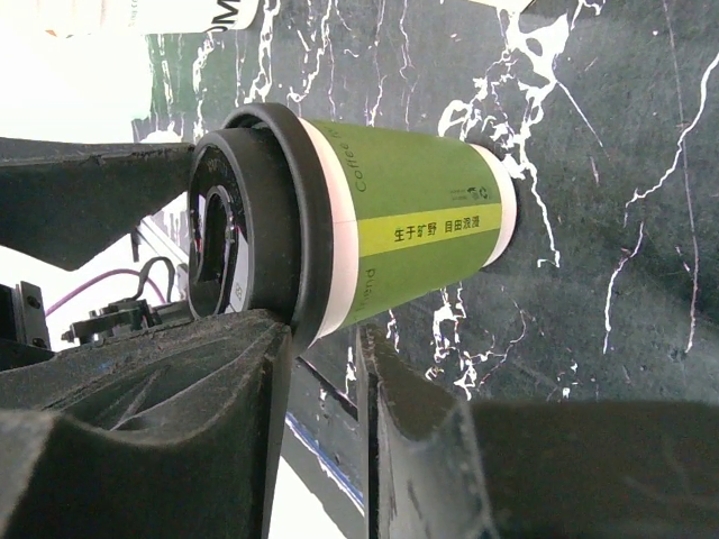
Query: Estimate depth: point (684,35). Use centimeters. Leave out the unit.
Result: 15.6
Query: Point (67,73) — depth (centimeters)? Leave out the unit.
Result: 60.8
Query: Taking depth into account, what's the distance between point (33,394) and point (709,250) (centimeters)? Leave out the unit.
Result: 20.0
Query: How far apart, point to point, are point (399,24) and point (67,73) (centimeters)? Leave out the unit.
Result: 54.6
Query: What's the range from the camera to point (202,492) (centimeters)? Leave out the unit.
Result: 6.6
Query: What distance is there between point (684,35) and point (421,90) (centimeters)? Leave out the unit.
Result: 11.5
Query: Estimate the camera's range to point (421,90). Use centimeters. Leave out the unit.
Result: 24.5
